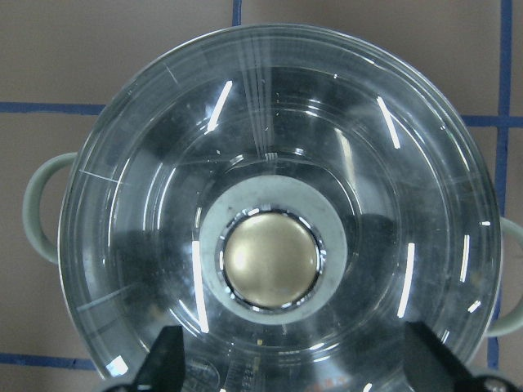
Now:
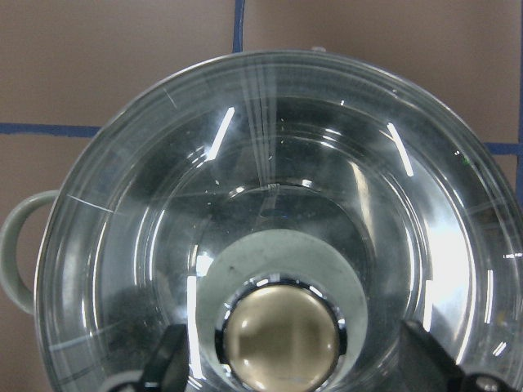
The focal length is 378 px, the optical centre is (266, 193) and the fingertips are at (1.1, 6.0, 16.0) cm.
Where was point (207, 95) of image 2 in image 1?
[205, 68]
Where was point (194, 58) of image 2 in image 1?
[194, 34]
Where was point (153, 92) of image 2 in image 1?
[153, 67]
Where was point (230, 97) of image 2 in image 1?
[228, 68]
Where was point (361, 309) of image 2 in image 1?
[341, 242]
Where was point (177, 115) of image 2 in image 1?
[177, 88]
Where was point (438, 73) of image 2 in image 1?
[423, 49]
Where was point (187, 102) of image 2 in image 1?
[186, 75]
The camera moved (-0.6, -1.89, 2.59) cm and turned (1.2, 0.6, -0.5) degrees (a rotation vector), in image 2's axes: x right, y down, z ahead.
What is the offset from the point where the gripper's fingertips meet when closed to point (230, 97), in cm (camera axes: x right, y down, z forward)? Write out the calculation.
In image 1: (228, 68)
Lens distortion: small
With the camera's turn undone = (228, 68) rotated by (-1.2, -0.6, 0.5) degrees = (225, 76)
Disparity in y = 76 - 97 = -21 px
Pixels from centre = 76 - 193 = -117 px
Depth = (focal length * move down - pixels from centre * move ahead) / disparity = (378 * (-1.89) - (-117) * 2.59) / (-21) = (-714.42 - (-303.03)) / (-21) = -411.39 / (-21) = 19.6 cm
Right of the camera = (x - centre x) * depth / focal length = (230 - 266) * 19.6 / 378 = -1.9 cm
Down from the camera = (y - centre y) * depth / focal length = (97 - 193) * 19.6 / 378 = -5.0 cm
From the fingertips = (right, down, depth) - fingertips = (-1.9, -5.0, 19.6) - (1.1, 6.0, 16.0) = (-3.0, -11.0, 3.6) cm
Between the fingers? no
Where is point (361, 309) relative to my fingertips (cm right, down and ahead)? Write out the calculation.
In image 1: (341, 242)
Lens distortion: small
With the camera's turn undone = (341, 242) rotated by (-1.2, -0.6, 0.5) degrees = (337, 251)
Disparity in y = 251 - 309 = -58 px
Pixels from centre = 251 - 193 = 58 px
Depth = (focal length * move down - pixels from centre * move ahead) / disparity = (378 * (-1.89) - 58 * 2.59) / (-58) = (-714.42 - 150.22) / (-58) = -864.64 / (-58) = 14.9 cm
Right of the camera = (x - centre x) * depth / focal length = (361 - 266) * 14.9 / 378 = 3.7 cm
Down from the camera = (y - centre y) * depth / focal length = (309 - 193) * 14.9 / 378 = 4.6 cm
From the fingertips = (right, down, depth) - fingertips = (3.7, 4.6, 14.9) - (1.1, 6.0, 16.0) = (2.6, -1.4, -1.1) cm
Between the fingers? maybe
